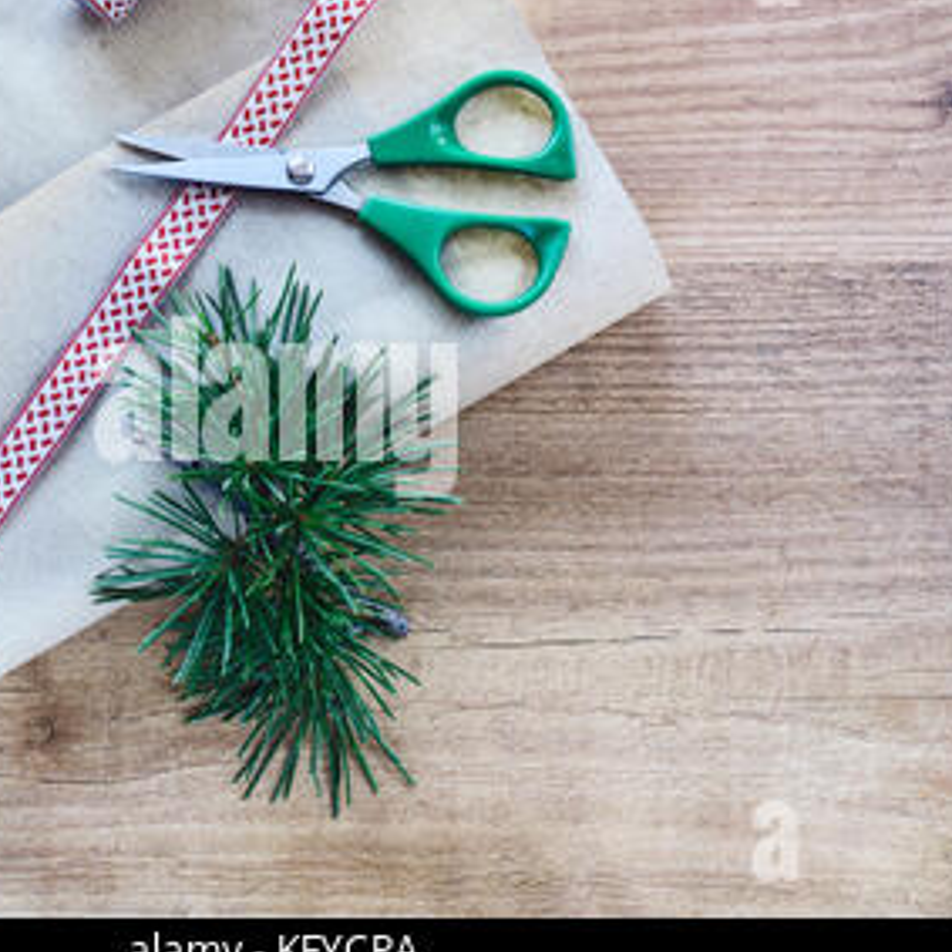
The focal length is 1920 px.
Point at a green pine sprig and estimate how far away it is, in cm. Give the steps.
Pixel: (277, 539)
Opposite edges: (223, 270), (331, 809)
Apparent size = √((331 - 223)² + (809 - 270)²) = 550 px
Physical size ≈ 15.3 cm
Distance = focal length × physical size / apparent size = 1920 × 15.3 / 550 = 53.4 cm
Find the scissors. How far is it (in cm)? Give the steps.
Pixel: (398, 153)
Opposite edges: (119, 139), (570, 227)
Apparent size = √((570 - 119)² + (227 - 139)²) = 460 px
Physical size ≈ 13.6 cm
Distance = focal length × physical size / apparent size = 1920 × 13.6 / 460 = 56.8 cm
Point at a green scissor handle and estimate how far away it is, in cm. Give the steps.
Pixel: (449, 146)
Opposite edges: (371, 139), (570, 129)
Apparent size = √((570 - 371)² + (139 - 129)²) = 199 px
Physical size ≈ 5.9 cm
Distance = focal length × physical size / apparent size = 1920 × 5.9 / 199 = 56.9 cm
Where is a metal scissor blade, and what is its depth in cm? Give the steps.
Pixel: (264, 169)
Opposite edges: (119, 169), (368, 156)
Apparent size = √((368 - 119)² + (169 - 156)²) = 249 px
Physical size ≈ 7.4 cm
Distance = focal length × physical size / apparent size = 1920 × 7.4 / 249 = 57.1 cm
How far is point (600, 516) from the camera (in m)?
0.608
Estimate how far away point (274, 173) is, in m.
0.566
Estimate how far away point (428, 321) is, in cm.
57.2
